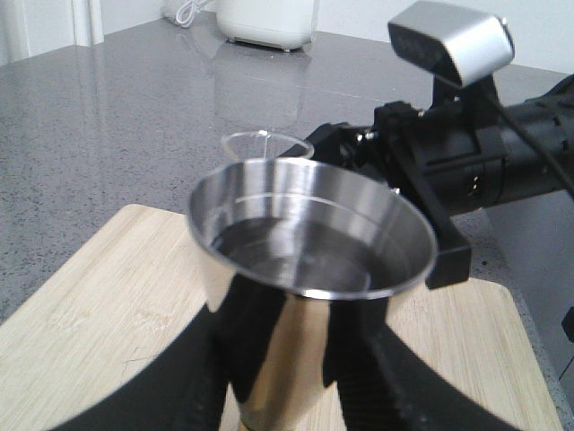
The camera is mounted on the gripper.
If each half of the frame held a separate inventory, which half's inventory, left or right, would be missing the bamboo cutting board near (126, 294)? right
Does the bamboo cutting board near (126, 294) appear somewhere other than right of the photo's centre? yes
